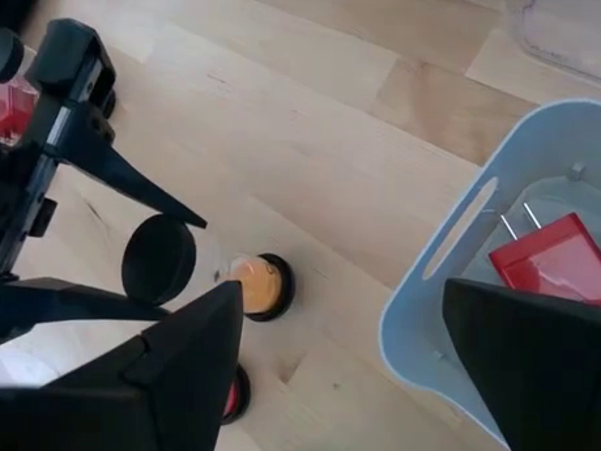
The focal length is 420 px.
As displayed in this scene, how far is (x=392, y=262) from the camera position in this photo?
270 millimetres

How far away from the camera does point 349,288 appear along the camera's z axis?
27.9cm

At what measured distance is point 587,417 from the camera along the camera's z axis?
0.061 metres

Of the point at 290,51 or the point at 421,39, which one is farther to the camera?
the point at 290,51

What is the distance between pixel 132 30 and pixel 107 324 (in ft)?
0.949

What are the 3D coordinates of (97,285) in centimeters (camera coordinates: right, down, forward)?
(-18.5, 5.5, 38.7)

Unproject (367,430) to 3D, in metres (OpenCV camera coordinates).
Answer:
(0.042, 0.126, 0.258)

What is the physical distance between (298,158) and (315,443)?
0.642 ft

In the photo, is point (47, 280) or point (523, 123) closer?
point (523, 123)

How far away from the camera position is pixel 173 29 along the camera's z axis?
403 mm

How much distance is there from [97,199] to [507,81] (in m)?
0.361

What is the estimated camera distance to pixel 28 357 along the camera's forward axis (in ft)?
1.355

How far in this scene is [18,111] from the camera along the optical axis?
18.29 inches

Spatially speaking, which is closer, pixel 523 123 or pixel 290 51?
pixel 523 123

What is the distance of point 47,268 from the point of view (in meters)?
0.423

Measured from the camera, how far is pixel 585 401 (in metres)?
0.061

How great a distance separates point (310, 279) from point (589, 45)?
221 millimetres
